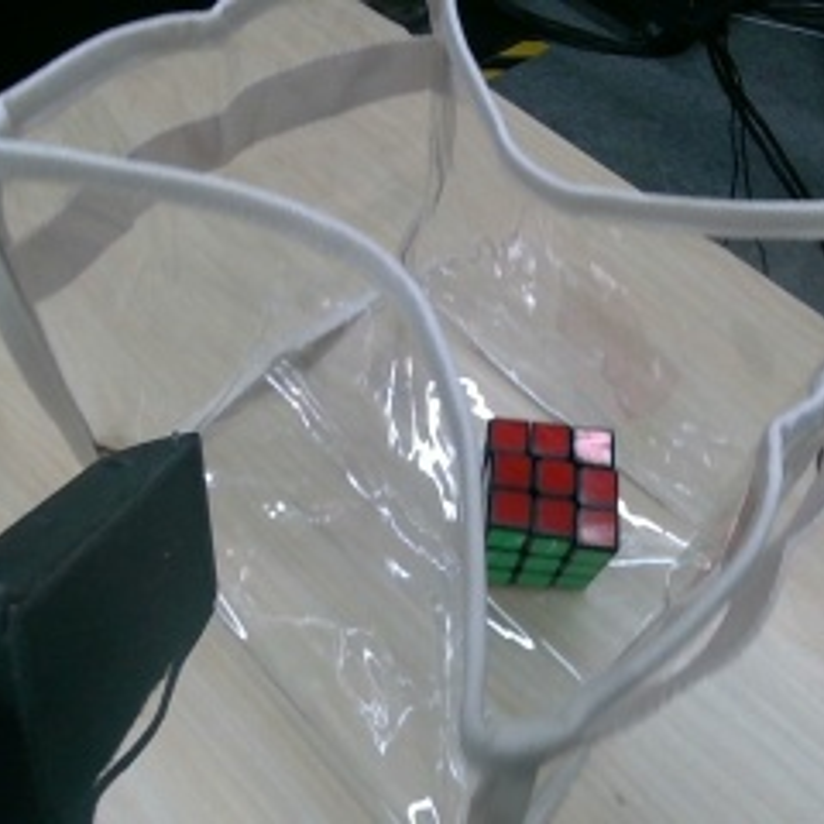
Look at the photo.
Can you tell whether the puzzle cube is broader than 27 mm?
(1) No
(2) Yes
2
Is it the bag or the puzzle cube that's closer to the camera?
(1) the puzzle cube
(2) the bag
1
